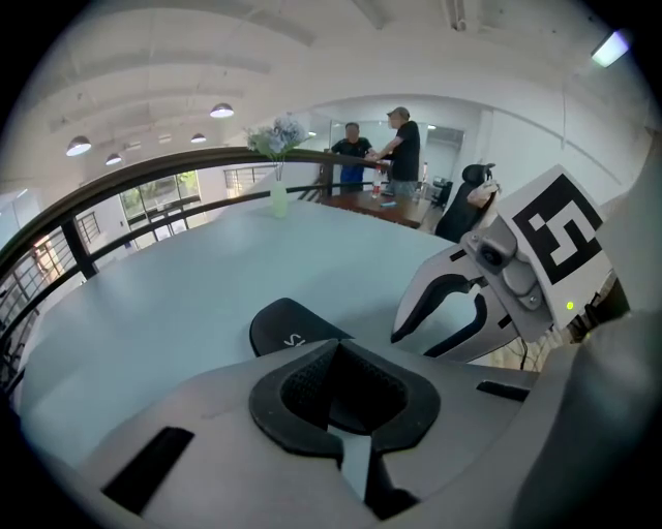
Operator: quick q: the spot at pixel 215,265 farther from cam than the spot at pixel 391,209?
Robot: No
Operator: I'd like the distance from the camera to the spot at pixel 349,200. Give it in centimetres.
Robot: About 93.9 cm
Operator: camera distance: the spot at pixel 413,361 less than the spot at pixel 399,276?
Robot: Yes
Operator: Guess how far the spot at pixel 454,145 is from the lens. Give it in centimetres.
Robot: About 354.0 cm
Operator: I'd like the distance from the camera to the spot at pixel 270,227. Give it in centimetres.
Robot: About 42.9 cm
